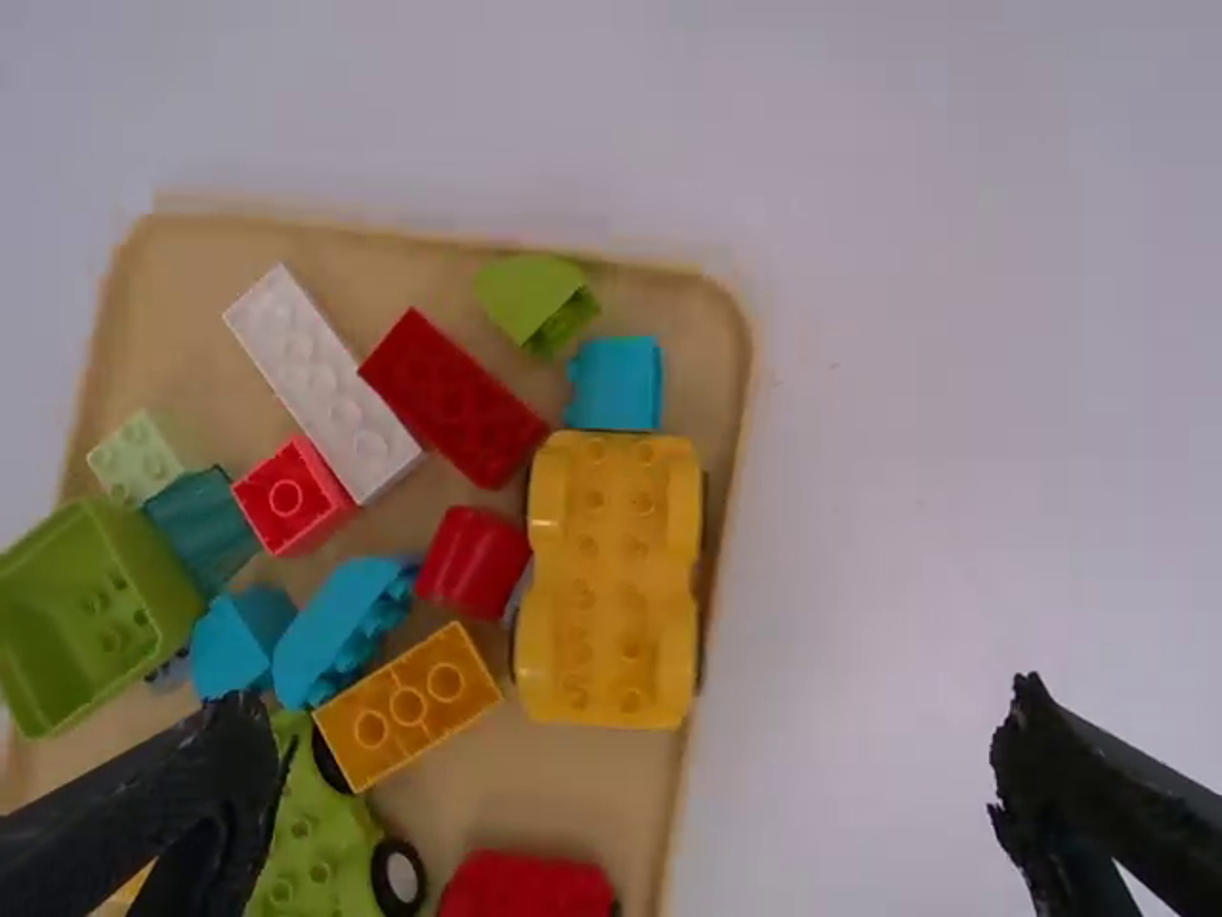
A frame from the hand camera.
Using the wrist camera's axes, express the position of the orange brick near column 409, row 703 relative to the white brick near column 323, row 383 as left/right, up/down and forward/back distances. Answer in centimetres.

right 4.1, then down 11.6, then back 2.6

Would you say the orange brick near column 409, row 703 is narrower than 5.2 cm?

yep

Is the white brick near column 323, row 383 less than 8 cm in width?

yep

